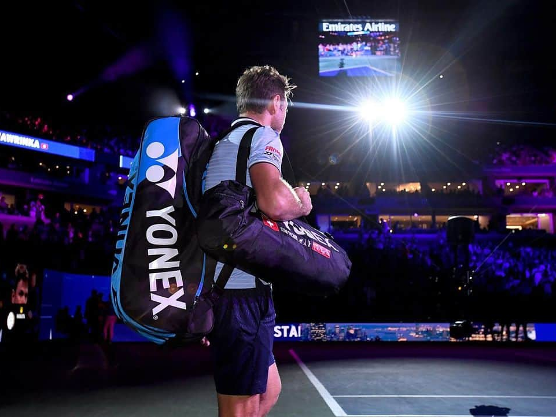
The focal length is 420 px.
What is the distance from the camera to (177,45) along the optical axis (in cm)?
2445

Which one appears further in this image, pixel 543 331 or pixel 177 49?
pixel 177 49

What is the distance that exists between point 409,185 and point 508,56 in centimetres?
1439

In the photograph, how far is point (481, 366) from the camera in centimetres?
914

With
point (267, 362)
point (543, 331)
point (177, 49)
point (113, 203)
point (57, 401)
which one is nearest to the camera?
point (267, 362)

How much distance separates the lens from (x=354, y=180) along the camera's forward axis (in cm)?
4140

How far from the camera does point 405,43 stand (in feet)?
89.6

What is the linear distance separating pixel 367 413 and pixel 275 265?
13.3 ft

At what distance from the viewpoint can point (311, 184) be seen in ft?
138

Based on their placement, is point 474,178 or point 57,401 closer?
point 57,401

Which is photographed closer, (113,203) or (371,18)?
(371,18)

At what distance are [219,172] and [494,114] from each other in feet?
148

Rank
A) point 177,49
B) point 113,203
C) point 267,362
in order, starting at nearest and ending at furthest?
point 267,362, point 177,49, point 113,203

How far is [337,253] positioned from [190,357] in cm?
1011

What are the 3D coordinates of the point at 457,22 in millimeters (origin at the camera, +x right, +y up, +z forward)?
(12398, 12802, 29201)

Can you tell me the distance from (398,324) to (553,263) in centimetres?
1246

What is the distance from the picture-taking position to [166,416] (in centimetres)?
485

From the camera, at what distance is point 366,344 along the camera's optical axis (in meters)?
14.5

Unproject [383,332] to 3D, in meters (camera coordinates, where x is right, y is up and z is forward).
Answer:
(3.67, -4.31, 14.72)

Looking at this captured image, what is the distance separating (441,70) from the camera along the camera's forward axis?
119 ft

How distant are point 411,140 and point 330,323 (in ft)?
111

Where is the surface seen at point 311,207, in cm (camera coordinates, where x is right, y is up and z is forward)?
(15, 0, 191)

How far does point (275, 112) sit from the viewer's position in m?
2.13
